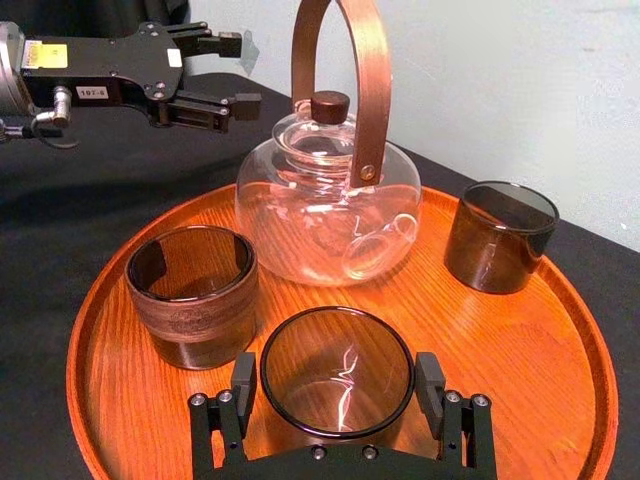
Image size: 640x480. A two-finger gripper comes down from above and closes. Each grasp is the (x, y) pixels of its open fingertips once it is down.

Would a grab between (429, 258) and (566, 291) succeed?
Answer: No

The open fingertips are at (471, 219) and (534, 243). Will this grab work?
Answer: No

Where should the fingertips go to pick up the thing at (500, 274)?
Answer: [[440, 220], [561, 255]]

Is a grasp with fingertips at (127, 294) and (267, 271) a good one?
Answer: Yes

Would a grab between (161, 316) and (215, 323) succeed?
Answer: No

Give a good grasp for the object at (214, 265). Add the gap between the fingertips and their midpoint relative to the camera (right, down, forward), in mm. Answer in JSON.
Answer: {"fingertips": [[120, 317], [273, 279]], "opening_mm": 90, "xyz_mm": [-72, 30, 234]}

